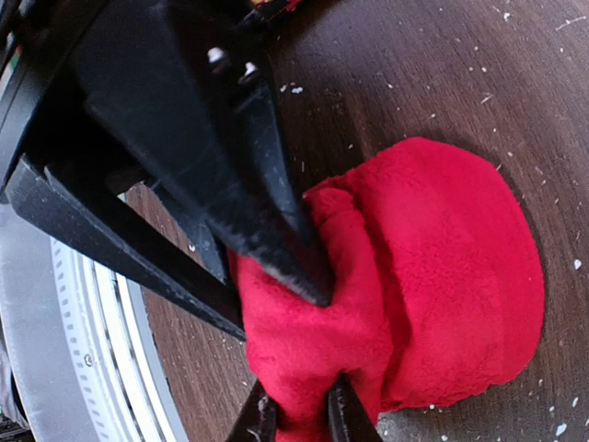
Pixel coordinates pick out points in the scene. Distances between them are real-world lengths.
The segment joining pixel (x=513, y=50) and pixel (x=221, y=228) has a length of 4 inches.
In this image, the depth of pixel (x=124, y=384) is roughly 7 inches.
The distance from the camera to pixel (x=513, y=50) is 3 inches.
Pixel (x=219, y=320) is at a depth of 3 inches.
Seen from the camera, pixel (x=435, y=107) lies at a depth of 4 inches.
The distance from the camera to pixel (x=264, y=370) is 3 inches.
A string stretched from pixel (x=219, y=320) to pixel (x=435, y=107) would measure 4 inches.
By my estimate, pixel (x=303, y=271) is 3 inches from the camera.
